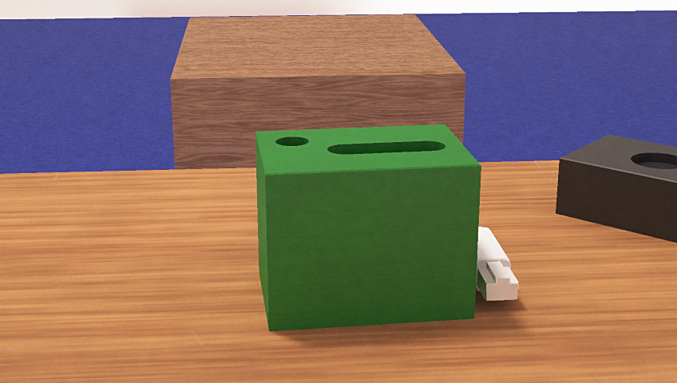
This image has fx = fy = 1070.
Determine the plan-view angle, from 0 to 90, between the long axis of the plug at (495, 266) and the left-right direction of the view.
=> Roughly 85°.
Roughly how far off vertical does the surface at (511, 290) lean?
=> Roughly 0°.
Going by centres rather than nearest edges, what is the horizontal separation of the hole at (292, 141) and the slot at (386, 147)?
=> Roughly 0.03 metres.
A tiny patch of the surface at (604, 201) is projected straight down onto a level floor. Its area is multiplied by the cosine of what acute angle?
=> Roughly 90°.
